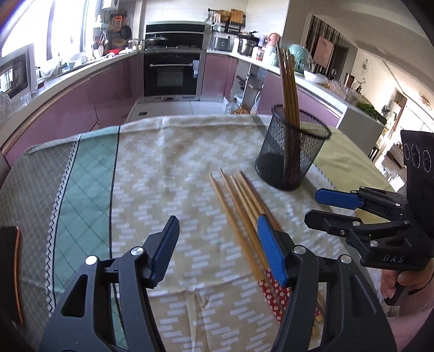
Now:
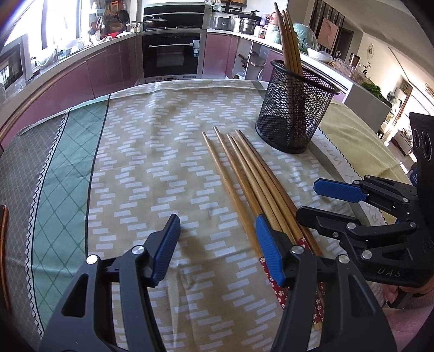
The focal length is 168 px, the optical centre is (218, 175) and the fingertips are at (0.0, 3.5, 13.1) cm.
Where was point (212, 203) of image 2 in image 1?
[220, 239]
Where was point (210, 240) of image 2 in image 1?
[219, 269]
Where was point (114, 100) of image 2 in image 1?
[124, 133]
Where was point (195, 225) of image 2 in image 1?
[207, 257]
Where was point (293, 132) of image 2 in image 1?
[288, 170]
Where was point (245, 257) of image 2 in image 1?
[247, 281]
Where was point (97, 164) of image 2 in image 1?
[115, 200]
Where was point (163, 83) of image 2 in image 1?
[170, 118]
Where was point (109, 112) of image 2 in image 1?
[121, 146]
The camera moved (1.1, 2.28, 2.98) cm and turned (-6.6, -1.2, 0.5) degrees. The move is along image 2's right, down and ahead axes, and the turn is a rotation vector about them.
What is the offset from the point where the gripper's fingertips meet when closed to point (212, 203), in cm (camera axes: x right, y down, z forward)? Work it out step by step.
Same point in image 1: (220, 239)
Lens distortion: too large to triangulate
Depth by eye ≈ 13.9 cm
Right of the camera = (x - centre x) · depth / focal length = (212 - 218) · 13.9 / 168 = -0.5 cm
Down from the camera = (y - centre y) · depth / focal length = (203 - 175) · 13.9 / 168 = 2.3 cm
From the fingertips = (right, down, depth) - fingertips = (-0.5, 2.3, 13.9) - (0.0, 3.5, 13.1) = (-0.5, -1.2, 0.8) cm
Would the fingertips close on that exact spot? maybe
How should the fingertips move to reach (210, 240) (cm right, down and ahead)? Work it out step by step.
Same point in image 1: (219, 269)
Lens distortion: too large to triangulate
Depth by eye ≈ 11.9 cm
Right of the camera ≈ -0.6 cm
Down from the camera ≈ 4.9 cm
From the fingertips = (right, down, depth) - fingertips = (-0.6, 4.9, 11.9) - (0.0, 3.5, 13.1) = (-0.6, 1.4, -1.2) cm
Would the fingertips close on that exact spot? maybe
